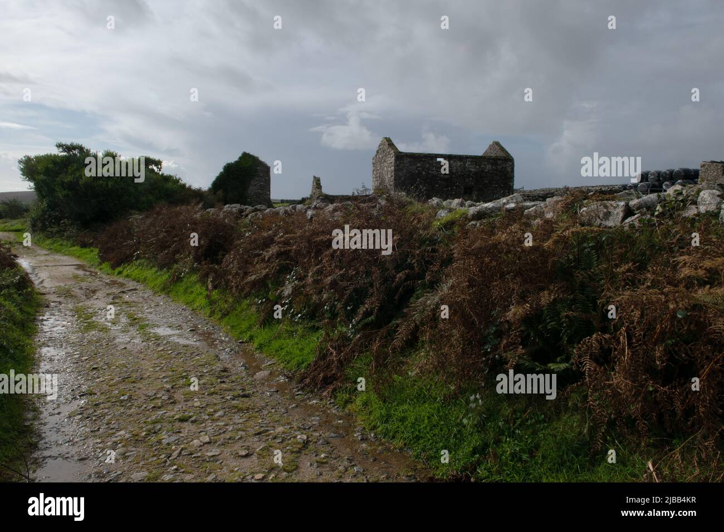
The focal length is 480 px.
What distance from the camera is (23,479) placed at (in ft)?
14.4

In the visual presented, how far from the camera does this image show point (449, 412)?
4.91m

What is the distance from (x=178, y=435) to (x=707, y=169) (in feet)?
56.6

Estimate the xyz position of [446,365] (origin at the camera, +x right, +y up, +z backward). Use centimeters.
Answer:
(88, -104, -506)

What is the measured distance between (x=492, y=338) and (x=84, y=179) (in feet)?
91.0

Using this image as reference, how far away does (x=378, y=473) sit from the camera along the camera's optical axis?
443 centimetres

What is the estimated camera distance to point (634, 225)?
226 inches

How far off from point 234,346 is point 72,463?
12.0ft

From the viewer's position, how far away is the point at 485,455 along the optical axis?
436cm

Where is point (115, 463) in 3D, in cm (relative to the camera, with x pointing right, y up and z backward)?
(-235, -189, -461)

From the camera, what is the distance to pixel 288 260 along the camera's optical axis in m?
9.29

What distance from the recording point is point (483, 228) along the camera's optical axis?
5.82 metres

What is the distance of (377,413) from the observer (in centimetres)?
528

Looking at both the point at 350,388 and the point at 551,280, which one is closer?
the point at 551,280

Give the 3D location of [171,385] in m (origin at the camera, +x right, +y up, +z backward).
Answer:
(-2.59, -1.63, -6.58)

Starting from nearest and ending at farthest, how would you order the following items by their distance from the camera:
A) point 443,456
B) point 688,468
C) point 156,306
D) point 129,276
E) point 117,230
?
1. point 688,468
2. point 443,456
3. point 156,306
4. point 129,276
5. point 117,230

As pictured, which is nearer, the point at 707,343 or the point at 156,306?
the point at 707,343

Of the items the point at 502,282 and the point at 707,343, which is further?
the point at 502,282

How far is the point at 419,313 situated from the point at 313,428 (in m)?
1.78

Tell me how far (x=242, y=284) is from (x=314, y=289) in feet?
8.01

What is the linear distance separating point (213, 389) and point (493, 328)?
3.77 metres

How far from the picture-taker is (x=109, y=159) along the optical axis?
28859 mm

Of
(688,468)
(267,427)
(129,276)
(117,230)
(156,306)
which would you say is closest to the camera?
(688,468)
